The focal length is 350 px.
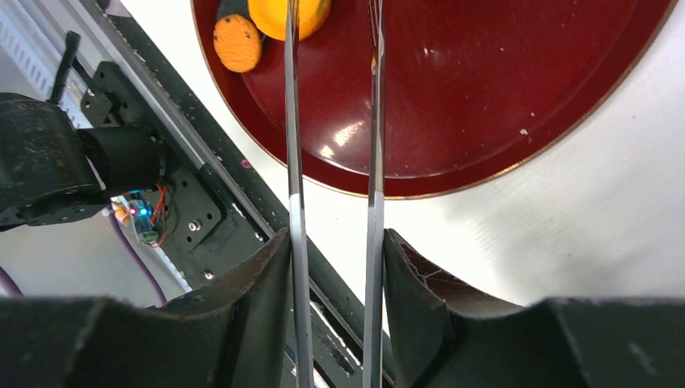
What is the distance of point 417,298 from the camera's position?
3.05 inches

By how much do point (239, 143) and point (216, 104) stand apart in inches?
1.60

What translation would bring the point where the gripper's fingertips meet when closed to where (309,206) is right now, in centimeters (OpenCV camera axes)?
(-2.5, -0.7, 14.6)

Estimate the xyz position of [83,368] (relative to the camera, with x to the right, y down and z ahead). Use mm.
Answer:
(-23, 15, 31)

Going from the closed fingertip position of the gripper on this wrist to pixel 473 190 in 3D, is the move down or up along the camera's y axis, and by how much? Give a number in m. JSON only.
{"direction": "up", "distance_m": 0.020}

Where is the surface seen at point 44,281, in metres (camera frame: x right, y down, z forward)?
(-0.423, 0.123, 0.493)

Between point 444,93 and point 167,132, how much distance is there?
0.256 meters

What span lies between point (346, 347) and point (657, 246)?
0.779 feet

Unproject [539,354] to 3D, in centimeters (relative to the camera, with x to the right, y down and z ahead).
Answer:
(1.9, 1.6, 3.4)

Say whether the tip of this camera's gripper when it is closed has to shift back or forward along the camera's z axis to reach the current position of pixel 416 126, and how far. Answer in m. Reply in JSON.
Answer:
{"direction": "forward", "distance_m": 0.094}

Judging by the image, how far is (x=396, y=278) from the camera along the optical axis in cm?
10.0

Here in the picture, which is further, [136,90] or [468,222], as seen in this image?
[136,90]

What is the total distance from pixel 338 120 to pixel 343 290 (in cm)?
14.4

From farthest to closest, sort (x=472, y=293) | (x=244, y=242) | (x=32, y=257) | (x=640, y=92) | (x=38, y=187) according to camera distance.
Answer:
(x=32, y=257) > (x=244, y=242) > (x=38, y=187) > (x=640, y=92) > (x=472, y=293)

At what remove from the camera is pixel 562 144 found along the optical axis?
0.706 feet

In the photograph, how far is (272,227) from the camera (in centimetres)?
32.5

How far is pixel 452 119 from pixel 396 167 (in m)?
0.051

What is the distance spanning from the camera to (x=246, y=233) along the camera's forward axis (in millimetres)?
327

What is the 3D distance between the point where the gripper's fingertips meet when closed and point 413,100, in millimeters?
133

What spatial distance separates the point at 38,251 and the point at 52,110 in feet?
1.139

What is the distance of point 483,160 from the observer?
22.9 cm

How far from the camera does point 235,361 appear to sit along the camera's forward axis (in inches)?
2.39

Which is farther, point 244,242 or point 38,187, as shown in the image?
point 244,242

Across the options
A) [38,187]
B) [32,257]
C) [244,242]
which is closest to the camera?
[38,187]

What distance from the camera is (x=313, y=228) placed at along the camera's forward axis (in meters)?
0.299

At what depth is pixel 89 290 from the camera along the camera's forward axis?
1.484 feet

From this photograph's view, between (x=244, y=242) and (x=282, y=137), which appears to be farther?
(x=244, y=242)
